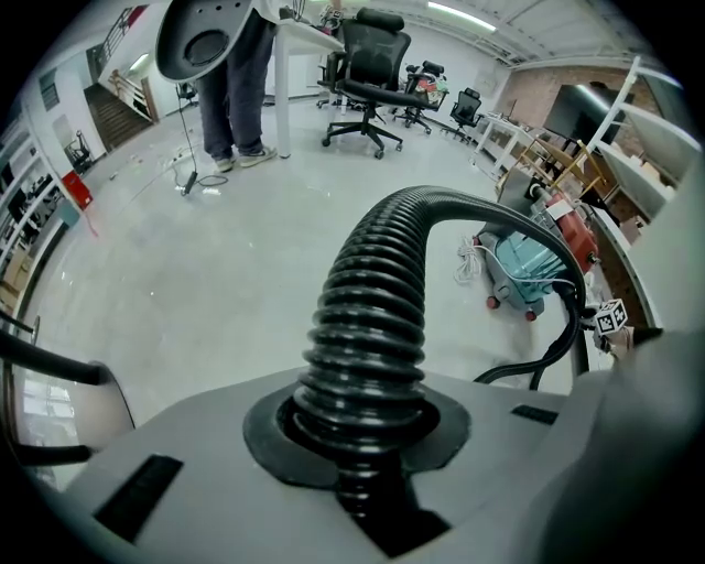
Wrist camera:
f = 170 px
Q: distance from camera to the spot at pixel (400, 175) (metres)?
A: 0.899 metres
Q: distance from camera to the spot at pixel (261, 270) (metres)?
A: 0.452 metres
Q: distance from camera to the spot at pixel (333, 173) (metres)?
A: 0.783 metres
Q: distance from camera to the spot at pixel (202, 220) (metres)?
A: 0.506 metres
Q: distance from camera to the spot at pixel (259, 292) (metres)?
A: 0.420 metres
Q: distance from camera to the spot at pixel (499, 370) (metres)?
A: 0.386 metres
